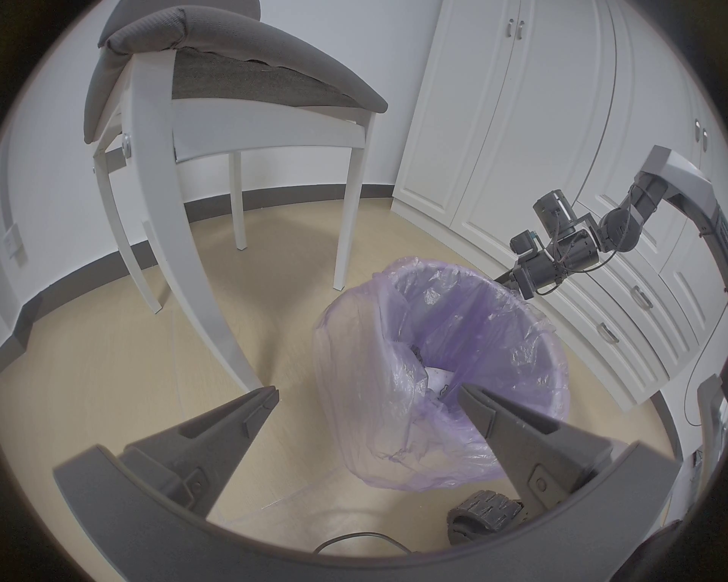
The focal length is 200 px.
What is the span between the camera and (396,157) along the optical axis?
3.618 feet

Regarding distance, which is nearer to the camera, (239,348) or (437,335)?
(239,348)

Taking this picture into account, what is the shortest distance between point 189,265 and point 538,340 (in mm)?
361

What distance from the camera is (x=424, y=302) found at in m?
0.271

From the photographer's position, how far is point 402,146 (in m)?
1.072

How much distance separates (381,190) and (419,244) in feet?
2.025

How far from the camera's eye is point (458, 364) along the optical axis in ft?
0.990

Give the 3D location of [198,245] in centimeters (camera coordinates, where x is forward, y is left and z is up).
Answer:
(56.1, 58.2, 16.4)

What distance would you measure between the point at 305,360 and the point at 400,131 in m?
1.329

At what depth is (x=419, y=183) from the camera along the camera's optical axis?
2.883ft

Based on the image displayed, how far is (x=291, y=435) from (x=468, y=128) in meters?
1.097

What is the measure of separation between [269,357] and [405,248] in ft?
2.089

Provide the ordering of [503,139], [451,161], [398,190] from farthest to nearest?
[398,190] → [451,161] → [503,139]

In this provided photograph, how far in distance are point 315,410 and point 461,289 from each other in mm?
308

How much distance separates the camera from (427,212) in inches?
35.41

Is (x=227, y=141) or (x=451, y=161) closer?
(x=227, y=141)

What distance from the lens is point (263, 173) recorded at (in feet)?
2.453

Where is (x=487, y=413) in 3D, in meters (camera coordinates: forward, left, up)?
(0.062, -0.050, -0.048)

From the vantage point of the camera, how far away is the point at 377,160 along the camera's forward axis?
3.449 feet

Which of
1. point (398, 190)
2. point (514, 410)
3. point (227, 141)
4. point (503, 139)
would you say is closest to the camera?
point (514, 410)

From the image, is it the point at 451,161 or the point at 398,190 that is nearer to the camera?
the point at 451,161

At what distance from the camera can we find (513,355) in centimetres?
21.1

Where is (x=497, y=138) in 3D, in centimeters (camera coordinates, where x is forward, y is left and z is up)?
(52.2, -50.8, 57.4)
